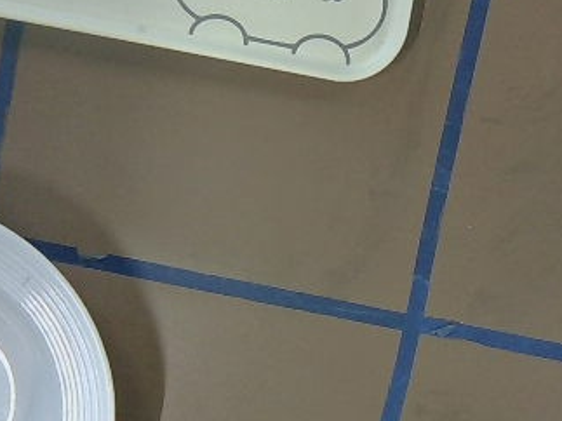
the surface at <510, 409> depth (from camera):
0.449 m
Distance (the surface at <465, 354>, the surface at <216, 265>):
0.149 m
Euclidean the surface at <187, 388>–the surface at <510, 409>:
0.185 m
